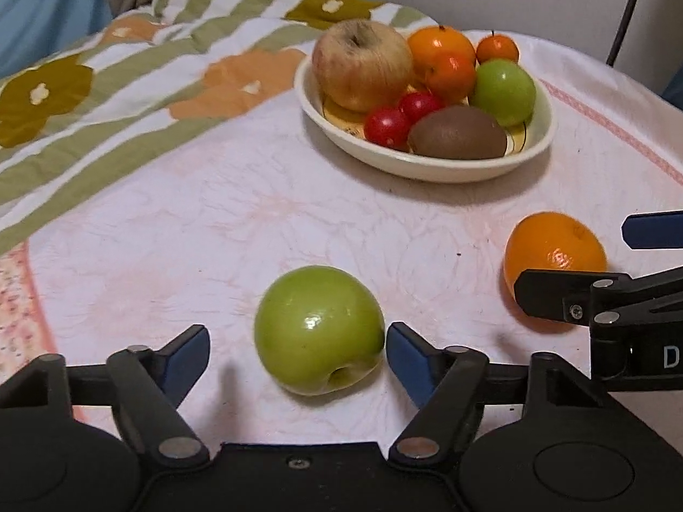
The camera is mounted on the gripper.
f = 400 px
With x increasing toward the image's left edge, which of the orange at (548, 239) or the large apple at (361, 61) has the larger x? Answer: the large apple
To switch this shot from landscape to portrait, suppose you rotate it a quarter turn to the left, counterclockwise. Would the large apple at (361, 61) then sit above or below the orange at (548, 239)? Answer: below
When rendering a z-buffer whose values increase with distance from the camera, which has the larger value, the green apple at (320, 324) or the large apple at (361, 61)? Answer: the large apple
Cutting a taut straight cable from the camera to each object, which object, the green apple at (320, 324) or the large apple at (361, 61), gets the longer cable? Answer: the large apple
